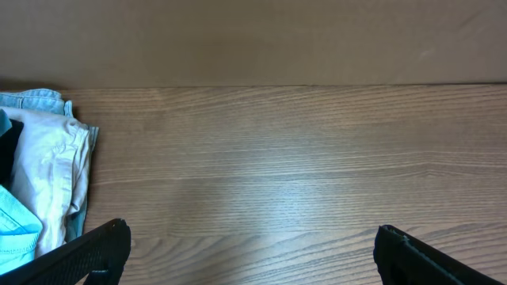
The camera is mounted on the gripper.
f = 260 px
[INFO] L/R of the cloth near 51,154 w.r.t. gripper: Left
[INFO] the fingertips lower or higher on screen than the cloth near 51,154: Lower
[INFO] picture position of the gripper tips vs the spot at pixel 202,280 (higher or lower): Higher
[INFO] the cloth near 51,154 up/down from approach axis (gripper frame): 8.5 cm down
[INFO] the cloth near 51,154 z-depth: 32.7 cm
